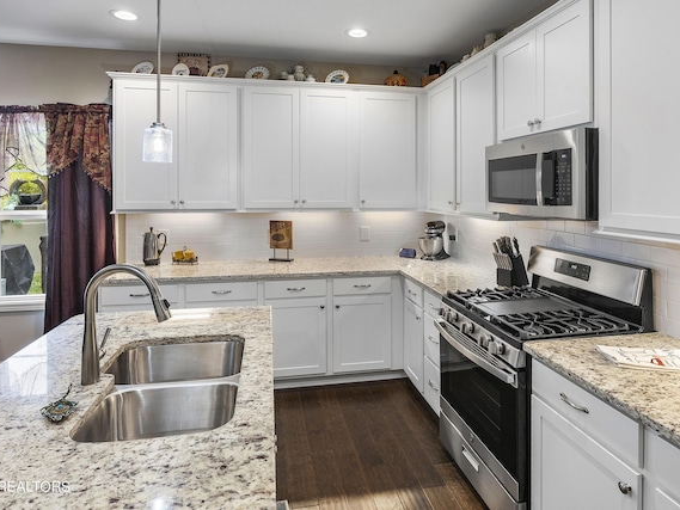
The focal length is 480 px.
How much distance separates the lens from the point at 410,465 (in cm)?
259

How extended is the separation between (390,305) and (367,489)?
1.55 metres

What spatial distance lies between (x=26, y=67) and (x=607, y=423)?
435 centimetres

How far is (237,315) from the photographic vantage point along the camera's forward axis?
2171 mm

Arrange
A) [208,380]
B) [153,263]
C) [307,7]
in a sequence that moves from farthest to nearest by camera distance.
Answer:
[153,263], [307,7], [208,380]

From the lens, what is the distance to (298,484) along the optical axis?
2.44 metres

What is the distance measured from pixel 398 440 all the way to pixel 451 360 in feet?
2.22

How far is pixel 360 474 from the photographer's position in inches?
99.1

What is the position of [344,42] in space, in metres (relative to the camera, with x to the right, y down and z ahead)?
(0.04, -1.61, 3.63)

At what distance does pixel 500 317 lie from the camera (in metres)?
2.10

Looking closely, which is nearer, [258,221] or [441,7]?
[441,7]

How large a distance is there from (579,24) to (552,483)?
72.3 inches

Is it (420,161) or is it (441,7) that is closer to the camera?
(441,7)

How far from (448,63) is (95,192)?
306 cm

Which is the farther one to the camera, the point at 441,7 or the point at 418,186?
the point at 418,186

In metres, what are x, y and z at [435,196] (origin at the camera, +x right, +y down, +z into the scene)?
(0.76, -0.46, 3.79)

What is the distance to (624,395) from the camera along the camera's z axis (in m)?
1.36

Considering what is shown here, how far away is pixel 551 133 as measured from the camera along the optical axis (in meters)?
2.21

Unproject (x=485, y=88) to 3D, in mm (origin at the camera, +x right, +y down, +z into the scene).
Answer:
(884, -1006, 2904)

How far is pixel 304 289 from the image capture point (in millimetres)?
3572

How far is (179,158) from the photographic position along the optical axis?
12.0 ft

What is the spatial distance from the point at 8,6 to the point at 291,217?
233 cm

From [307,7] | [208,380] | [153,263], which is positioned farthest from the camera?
[153,263]
